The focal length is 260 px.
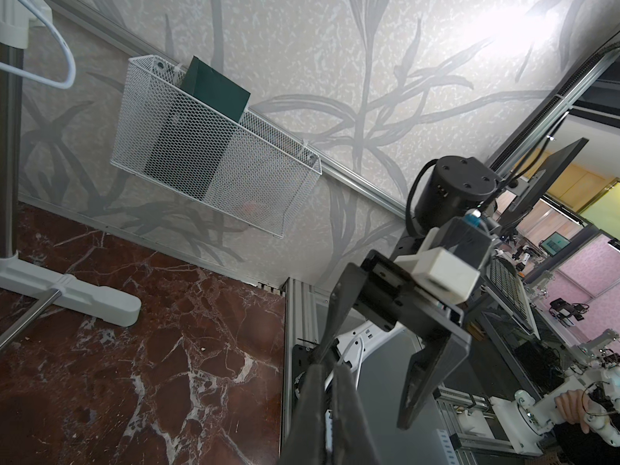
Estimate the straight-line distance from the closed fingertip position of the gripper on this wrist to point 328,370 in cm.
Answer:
43.9

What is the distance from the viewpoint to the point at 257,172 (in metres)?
0.551

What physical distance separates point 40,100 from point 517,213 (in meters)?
0.988

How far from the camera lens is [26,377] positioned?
39.8 cm

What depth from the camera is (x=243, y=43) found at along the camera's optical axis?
503 mm

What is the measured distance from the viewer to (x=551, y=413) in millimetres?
735

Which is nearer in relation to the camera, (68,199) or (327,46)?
(327,46)

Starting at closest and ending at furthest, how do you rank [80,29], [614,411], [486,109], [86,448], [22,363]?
[86,448] < [22,363] < [80,29] < [486,109] < [614,411]

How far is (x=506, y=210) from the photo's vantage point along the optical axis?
2.097 feet

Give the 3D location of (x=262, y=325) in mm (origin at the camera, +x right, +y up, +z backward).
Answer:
(-113, -214, -654)

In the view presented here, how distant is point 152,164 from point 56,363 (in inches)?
12.61

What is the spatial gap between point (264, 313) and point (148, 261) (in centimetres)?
28.9

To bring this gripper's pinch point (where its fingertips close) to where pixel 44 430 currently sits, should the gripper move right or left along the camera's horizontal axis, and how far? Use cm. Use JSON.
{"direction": "left", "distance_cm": 35.1}

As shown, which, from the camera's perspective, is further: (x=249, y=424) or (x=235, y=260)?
(x=235, y=260)

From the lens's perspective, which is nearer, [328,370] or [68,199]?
[328,370]

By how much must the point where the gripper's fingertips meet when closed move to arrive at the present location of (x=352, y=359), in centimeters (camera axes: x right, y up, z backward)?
(7.6, -17.9, -40.2)

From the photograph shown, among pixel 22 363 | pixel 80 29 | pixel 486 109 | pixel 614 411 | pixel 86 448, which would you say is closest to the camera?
pixel 86 448

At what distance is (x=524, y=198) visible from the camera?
1.900 ft

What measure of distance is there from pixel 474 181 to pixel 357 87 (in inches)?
15.88

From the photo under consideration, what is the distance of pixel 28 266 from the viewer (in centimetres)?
45.7

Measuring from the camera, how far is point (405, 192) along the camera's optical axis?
68.5 cm

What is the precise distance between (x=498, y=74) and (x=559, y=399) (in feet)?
2.866

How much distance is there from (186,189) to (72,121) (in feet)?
0.916

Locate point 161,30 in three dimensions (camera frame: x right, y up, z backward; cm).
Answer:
(-26.4, 34.1, -49.1)

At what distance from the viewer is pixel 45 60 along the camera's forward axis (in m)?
0.511

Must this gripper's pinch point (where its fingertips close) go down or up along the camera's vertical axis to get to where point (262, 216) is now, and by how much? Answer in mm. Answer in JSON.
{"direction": "up", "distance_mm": 84}

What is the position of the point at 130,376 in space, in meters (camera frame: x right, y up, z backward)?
(-0.292, -0.221, -0.455)
